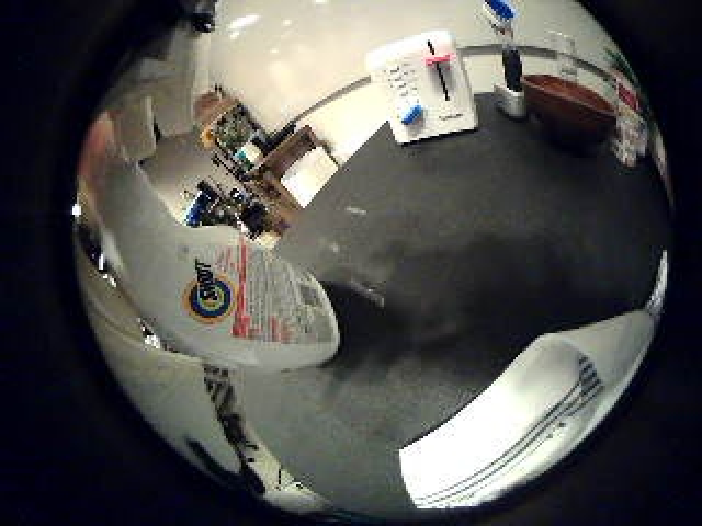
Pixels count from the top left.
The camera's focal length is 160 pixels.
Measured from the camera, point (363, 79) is twenty-two inches away.
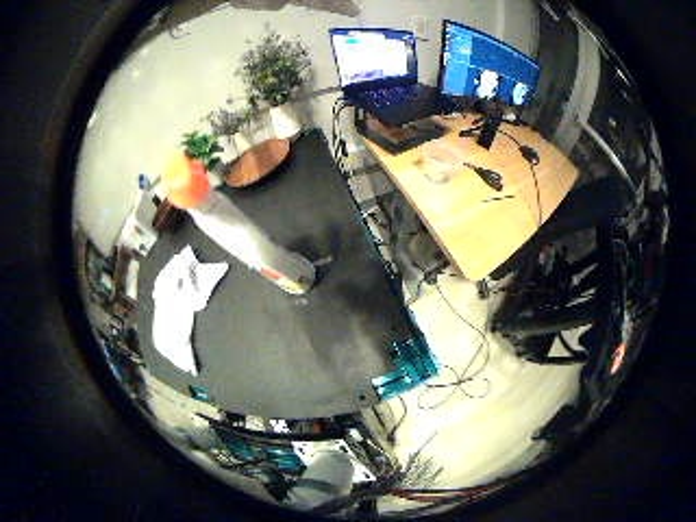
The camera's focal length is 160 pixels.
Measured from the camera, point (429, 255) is forty-five inches away.
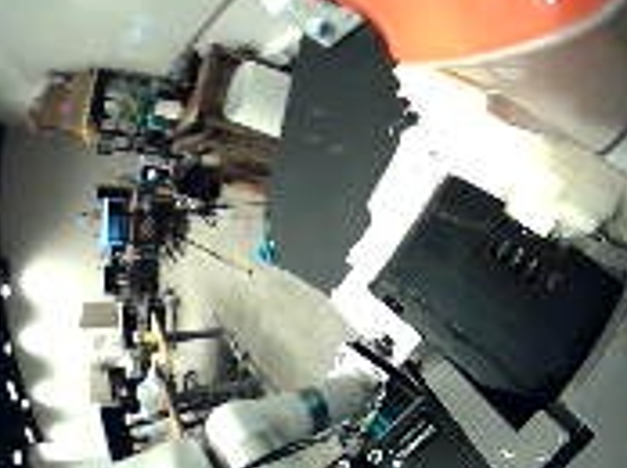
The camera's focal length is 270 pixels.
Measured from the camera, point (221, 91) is forty-nine inches away.
